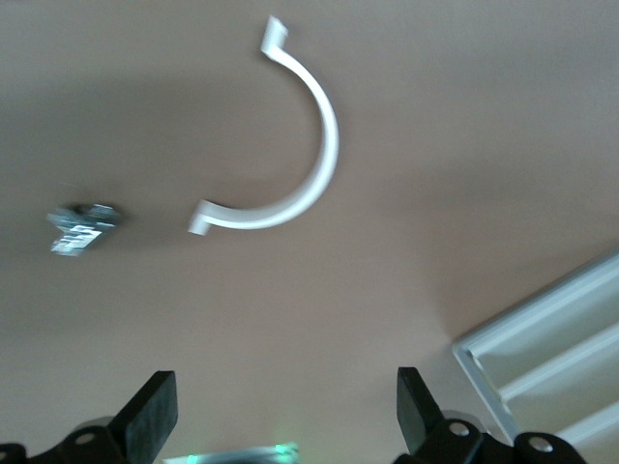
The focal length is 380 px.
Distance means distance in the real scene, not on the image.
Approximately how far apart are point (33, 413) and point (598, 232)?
2.373 ft

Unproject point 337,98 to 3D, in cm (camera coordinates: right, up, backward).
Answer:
(2.2, 12.2, -33.0)

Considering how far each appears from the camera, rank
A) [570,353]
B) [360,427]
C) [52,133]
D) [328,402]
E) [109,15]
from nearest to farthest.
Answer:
[109,15], [52,133], [570,353], [328,402], [360,427]

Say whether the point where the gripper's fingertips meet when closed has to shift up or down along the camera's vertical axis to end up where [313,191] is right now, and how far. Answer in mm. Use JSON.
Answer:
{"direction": "up", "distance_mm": 104}

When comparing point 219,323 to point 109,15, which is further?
point 219,323

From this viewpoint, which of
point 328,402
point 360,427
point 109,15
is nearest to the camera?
point 109,15

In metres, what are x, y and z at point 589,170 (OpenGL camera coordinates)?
(0.297, 0.070, -0.399)

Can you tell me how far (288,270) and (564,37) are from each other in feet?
1.110

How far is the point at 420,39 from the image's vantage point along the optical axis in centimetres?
31.6

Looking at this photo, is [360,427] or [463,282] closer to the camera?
[463,282]

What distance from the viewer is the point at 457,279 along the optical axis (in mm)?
448

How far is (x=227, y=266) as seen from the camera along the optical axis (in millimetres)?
399

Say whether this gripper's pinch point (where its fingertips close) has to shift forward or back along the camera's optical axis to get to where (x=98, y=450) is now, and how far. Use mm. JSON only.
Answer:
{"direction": "back", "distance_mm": 66}

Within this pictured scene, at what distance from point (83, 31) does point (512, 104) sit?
37.2 cm

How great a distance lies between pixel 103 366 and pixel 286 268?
254 millimetres

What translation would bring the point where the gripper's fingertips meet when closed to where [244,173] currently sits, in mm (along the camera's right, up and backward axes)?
(-54, 121, -188)

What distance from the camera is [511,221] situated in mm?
418

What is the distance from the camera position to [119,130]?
1.051 feet

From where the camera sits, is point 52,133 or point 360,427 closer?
point 52,133

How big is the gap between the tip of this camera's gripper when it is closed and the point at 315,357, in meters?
0.330

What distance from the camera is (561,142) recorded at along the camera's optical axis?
378 millimetres

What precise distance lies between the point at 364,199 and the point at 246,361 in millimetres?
252

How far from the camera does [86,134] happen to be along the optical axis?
0.318 metres

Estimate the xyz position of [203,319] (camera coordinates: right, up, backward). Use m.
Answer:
(-0.125, -0.095, -0.429)

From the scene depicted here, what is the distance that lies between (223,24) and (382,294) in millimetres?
319

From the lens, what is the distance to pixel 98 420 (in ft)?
1.594

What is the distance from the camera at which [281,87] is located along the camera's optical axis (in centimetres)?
32.0
